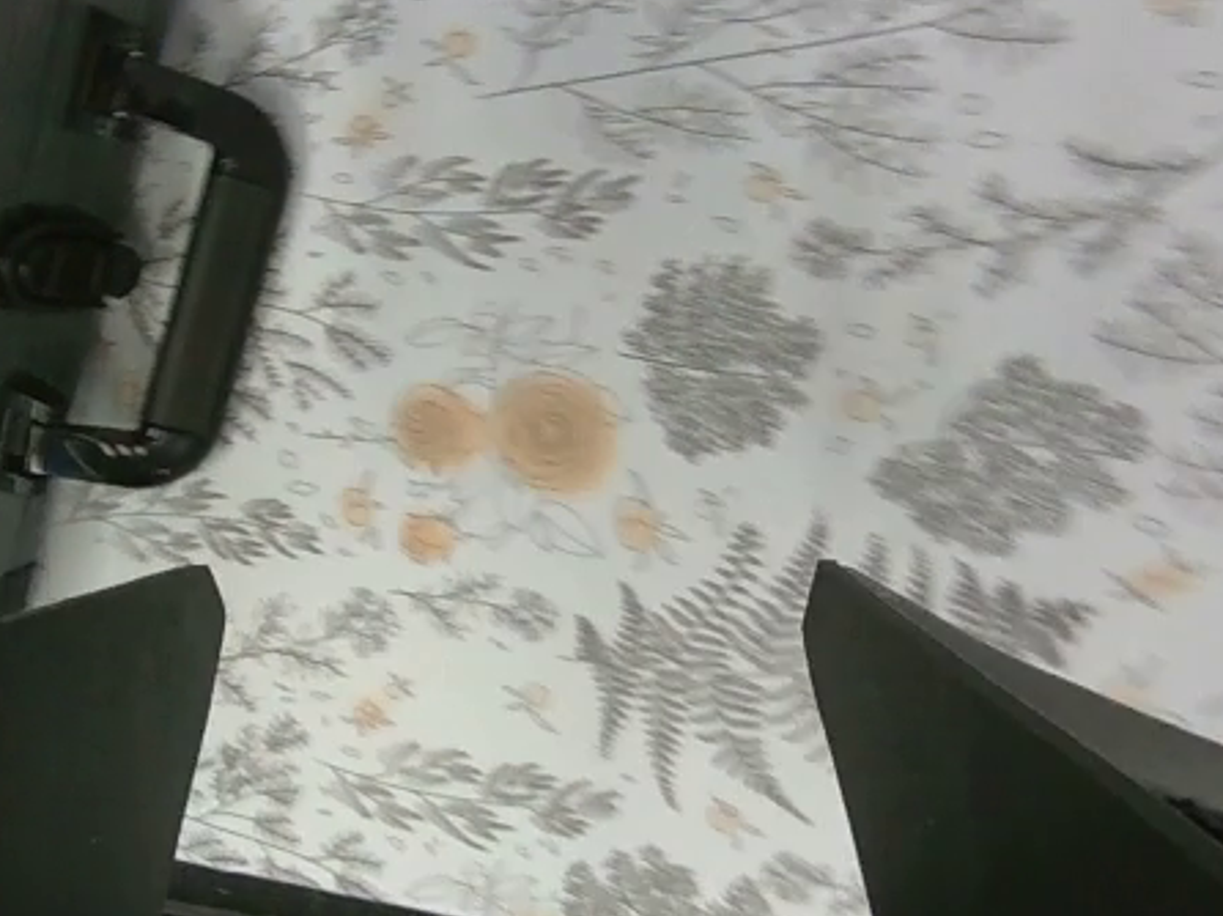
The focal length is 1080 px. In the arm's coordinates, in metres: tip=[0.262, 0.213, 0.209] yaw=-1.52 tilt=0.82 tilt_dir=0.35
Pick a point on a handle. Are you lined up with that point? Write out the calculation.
Handle: pixel (124, 83)
Going straight down, the gripper lands at: (701, 456)
Error right in the picture ≈ -0.170 m
Error up in the picture ≈ 0.116 m
Picture right, in the arm's axes = (cos(yaw), sin(yaw)) = (cos(-1.52), sin(-1.52)) = (0.051, -0.999)
Picture up, in the arm's axes = (-sin(yaw), cos(yaw)) = (0.999, 0.051)
Move = error right · picture right + error up · picture up = -0.170 · (0.051, -0.999) + 0.116 · (0.999, 0.051) = (0.107, 0.176) m
Target = tip + move = (0.262, 0.213) + (0.107, 0.176) = (0.369, 0.389) m
Length of the move = √(0.107² + 0.176²) = 0.206 m
Lined up (within 0.02 m)? 0.206 ≥ 0.02, so no
